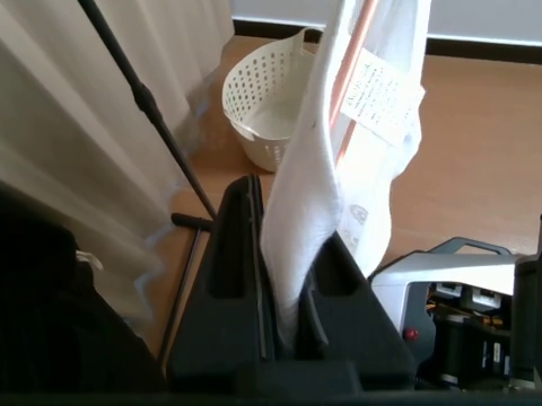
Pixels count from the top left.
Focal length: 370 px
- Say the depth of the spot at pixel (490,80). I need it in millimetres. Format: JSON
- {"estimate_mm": 1489}
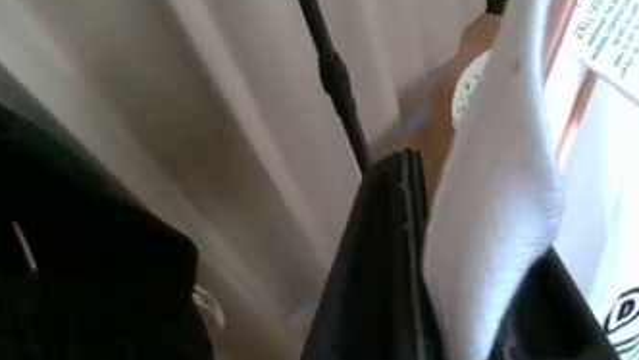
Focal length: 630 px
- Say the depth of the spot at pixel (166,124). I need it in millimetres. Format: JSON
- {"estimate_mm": 888}
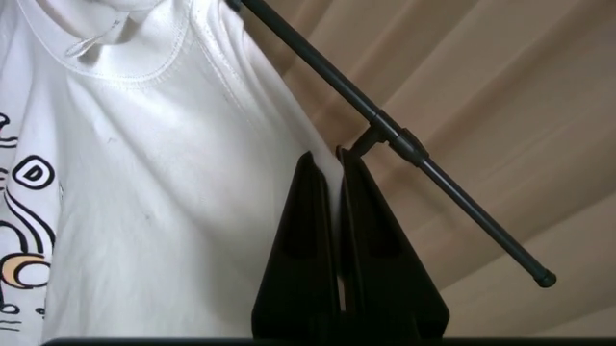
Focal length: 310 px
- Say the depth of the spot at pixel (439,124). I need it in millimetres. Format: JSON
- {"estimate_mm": 576}
